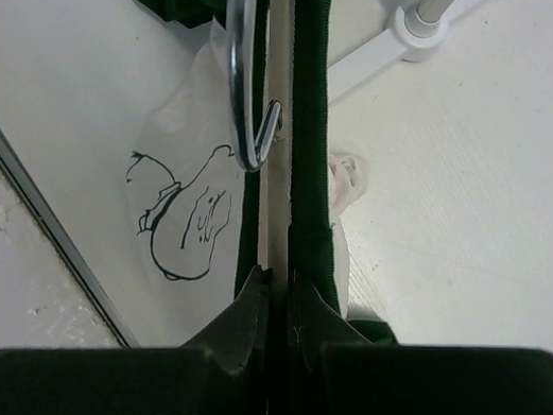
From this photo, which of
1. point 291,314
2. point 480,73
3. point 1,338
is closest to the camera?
point 291,314

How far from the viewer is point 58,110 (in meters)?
0.400

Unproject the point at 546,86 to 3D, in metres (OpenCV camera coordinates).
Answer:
(0.289, -0.130, 0.440)

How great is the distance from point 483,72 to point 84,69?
405 mm

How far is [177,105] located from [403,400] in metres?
0.395

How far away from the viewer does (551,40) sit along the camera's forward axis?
17.38 inches

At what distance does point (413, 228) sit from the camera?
1.394 feet

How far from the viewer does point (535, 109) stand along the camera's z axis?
0.439m

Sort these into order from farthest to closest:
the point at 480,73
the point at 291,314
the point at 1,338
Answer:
1. the point at 480,73
2. the point at 1,338
3. the point at 291,314

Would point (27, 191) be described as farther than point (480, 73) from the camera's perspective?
No

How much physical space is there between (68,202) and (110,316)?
0.384ft

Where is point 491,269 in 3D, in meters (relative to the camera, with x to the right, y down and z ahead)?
(0.226, 0.065, 0.431)

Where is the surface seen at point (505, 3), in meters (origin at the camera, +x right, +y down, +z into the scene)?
(0.245, -0.217, 0.438)

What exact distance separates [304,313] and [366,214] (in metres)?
0.335

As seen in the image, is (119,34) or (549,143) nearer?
(119,34)

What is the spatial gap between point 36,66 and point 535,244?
0.535 meters

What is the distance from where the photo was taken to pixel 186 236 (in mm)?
399

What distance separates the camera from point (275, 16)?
133 mm

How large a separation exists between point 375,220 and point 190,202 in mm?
184

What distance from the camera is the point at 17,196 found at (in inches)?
15.46

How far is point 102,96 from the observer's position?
1.322ft

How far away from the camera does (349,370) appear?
34mm

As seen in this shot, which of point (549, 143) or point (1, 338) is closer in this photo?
point (1, 338)
